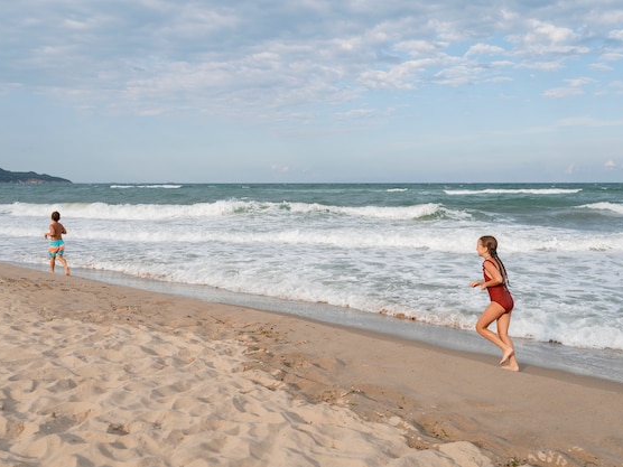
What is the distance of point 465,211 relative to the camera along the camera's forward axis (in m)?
26.4

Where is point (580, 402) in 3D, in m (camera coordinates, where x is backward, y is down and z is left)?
(-4.54, 1.42, -2.26)

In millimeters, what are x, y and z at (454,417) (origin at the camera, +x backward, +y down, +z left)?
(-4122, 1403, -1090)

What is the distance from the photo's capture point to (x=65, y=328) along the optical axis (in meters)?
6.17

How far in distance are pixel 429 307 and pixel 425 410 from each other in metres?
4.16

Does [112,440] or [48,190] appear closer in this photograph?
[112,440]

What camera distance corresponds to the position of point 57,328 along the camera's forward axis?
242 inches

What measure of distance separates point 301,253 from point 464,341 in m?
7.17

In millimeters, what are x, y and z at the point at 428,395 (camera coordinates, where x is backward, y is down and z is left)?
(-4606, 1386, -998)

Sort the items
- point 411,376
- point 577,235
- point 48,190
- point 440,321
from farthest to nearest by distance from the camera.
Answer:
point 48,190 > point 577,235 > point 440,321 > point 411,376

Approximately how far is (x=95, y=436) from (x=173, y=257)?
33.3 ft

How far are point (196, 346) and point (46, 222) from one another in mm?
20390

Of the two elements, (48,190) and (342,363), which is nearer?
(342,363)

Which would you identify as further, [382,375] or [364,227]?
[364,227]

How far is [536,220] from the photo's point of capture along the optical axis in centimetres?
2328

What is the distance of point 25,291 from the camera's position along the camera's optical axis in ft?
27.7

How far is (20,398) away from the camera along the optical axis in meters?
4.02

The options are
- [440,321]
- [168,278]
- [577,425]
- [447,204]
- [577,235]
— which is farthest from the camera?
[447,204]

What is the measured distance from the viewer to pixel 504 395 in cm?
467

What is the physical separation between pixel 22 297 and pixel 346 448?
640 centimetres

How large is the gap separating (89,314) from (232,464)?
4653 mm

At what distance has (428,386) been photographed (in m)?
4.84

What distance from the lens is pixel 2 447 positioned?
3.25 m
